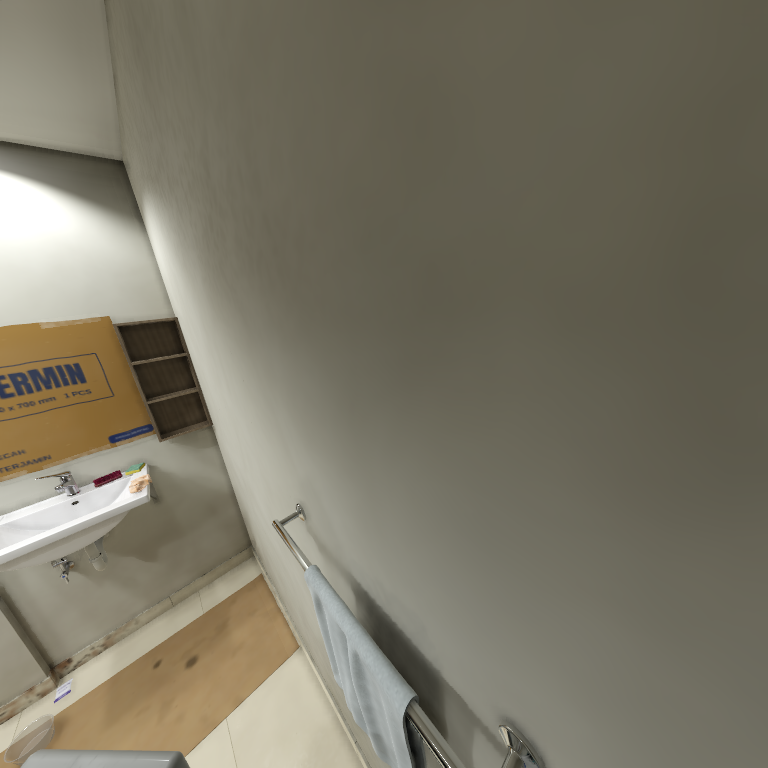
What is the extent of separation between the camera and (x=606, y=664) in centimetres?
20.3

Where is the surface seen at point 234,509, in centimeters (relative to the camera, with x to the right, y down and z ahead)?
(-112.6, 94.5, 205.4)

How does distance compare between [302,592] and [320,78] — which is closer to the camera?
[320,78]

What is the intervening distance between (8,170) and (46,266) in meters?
0.41

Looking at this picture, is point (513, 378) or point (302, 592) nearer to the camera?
point (513, 378)

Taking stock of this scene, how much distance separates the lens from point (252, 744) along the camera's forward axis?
1190 millimetres

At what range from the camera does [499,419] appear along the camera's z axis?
21.3 centimetres

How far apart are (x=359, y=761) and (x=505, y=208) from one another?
1891 millimetres

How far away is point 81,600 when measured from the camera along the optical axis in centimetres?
156.4

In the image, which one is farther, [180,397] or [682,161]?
[180,397]

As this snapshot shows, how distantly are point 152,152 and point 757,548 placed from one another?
144.2 cm

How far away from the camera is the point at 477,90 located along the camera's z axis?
0.16m

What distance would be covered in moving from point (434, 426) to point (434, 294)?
0.406 feet

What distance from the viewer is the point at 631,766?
212 mm

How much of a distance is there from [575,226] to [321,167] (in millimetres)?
261

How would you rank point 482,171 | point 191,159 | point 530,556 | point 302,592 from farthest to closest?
point 302,592
point 191,159
point 530,556
point 482,171

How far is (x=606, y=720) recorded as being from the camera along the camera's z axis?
0.22 metres

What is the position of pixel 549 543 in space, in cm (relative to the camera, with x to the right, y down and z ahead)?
(12.8, 12.3, 21.1)

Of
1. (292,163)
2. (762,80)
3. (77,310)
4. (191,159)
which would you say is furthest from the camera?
(77,310)

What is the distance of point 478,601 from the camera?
293mm

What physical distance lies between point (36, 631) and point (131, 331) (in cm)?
168.4

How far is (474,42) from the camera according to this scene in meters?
0.16

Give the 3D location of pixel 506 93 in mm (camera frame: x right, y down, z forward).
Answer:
(68, -162, 152)
